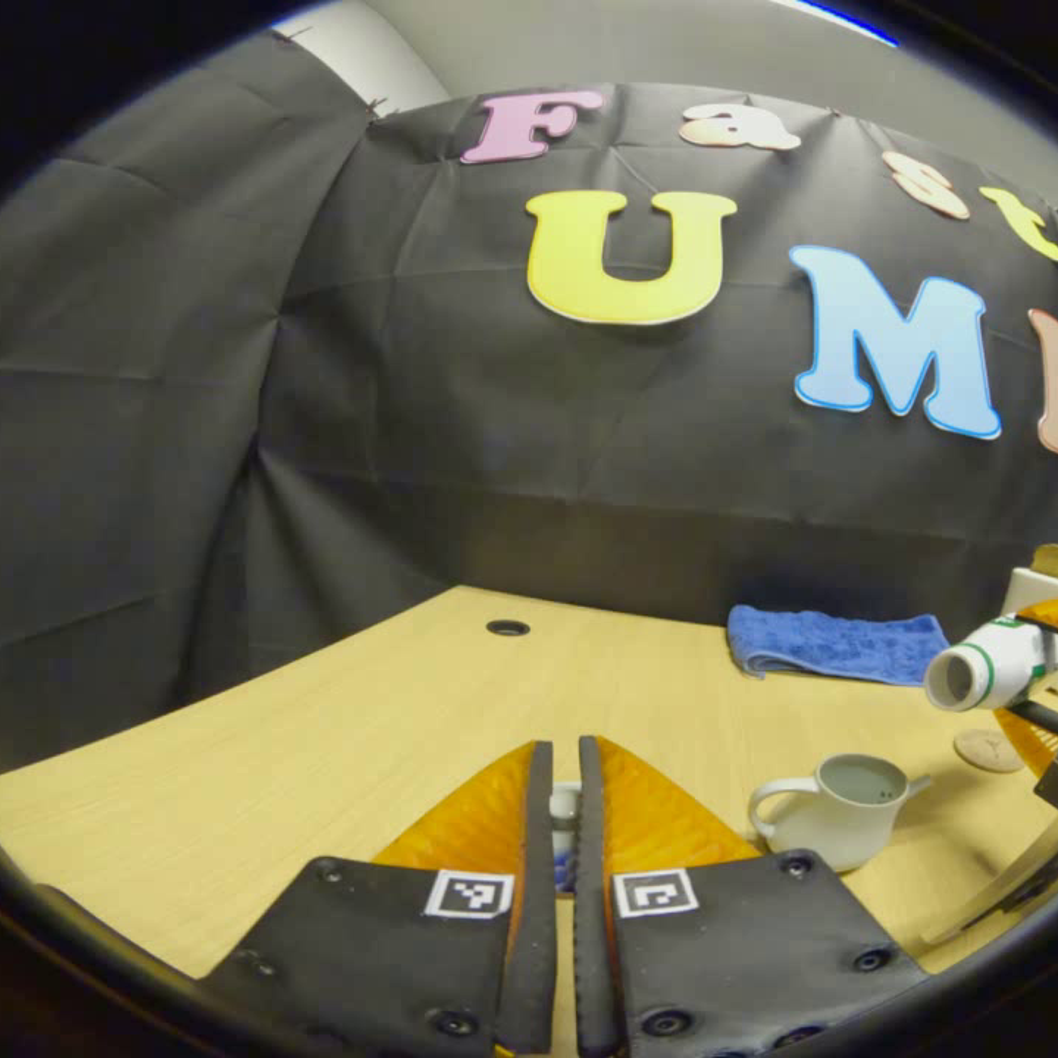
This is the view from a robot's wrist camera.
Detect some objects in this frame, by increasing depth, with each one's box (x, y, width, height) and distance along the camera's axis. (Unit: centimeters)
- white mug: [748, 754, 184, 119], 16.8 cm
- blue towel: [727, 605, 221, 81], 47.8 cm
- colorful letter: [526, 190, 210, 135], 63.2 cm

